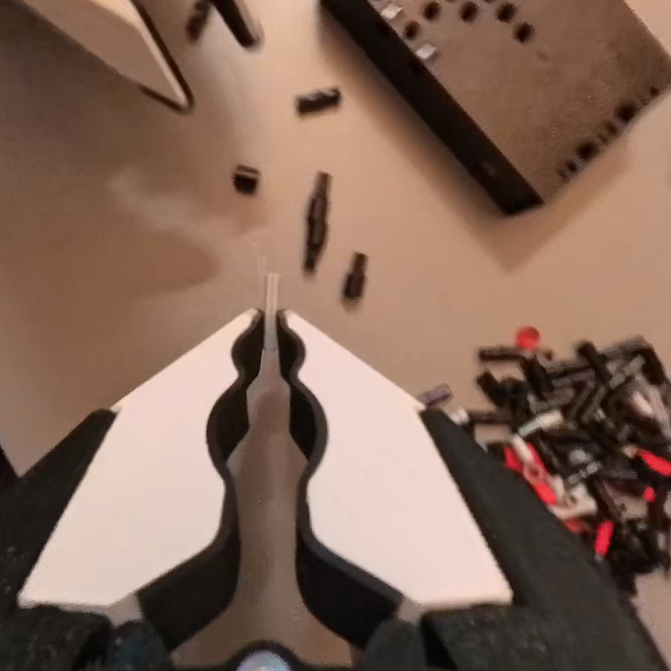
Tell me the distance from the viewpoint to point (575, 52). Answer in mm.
170 millimetres.

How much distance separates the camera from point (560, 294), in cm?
20.1 centimetres.

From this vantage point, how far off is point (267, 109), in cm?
18.4 centimetres.

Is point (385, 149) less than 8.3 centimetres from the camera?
No.

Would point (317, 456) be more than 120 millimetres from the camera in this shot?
No.

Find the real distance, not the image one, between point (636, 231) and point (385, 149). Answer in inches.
3.8 inches.

